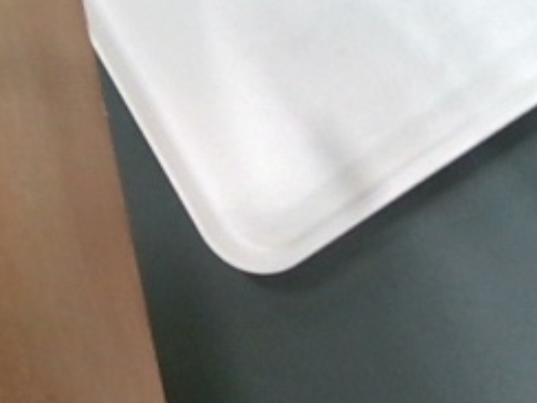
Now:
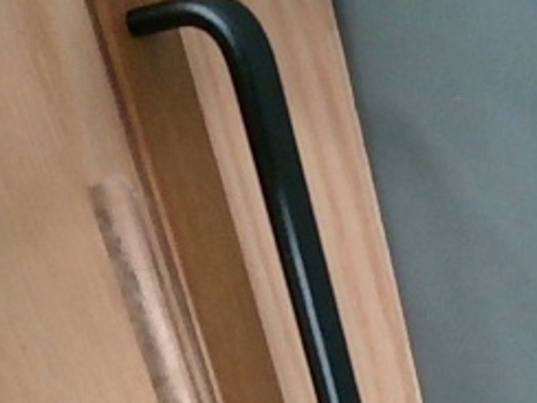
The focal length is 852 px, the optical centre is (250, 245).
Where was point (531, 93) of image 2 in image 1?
hidden
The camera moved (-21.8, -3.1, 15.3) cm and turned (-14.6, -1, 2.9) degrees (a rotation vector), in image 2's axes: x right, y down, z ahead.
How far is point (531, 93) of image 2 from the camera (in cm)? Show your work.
Same point in image 1: hidden, so can't triangulate
Depth by eye: about 30.5 cm
